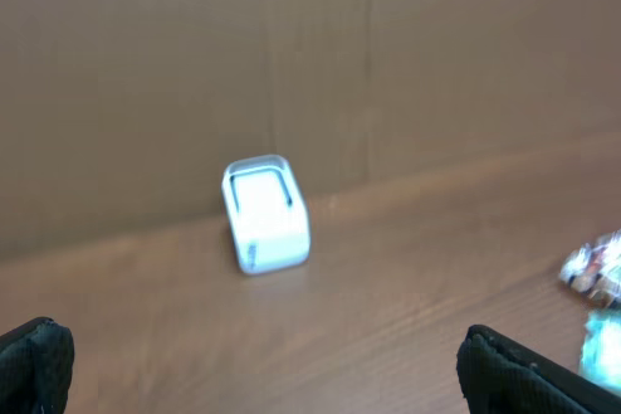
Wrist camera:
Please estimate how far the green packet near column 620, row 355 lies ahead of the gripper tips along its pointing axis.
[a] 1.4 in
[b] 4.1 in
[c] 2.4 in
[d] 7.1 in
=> d
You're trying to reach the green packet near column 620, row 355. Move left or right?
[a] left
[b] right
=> b
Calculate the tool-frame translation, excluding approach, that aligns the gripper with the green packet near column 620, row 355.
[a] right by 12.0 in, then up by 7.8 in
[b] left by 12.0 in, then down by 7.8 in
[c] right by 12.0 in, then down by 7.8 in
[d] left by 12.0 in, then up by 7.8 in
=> c
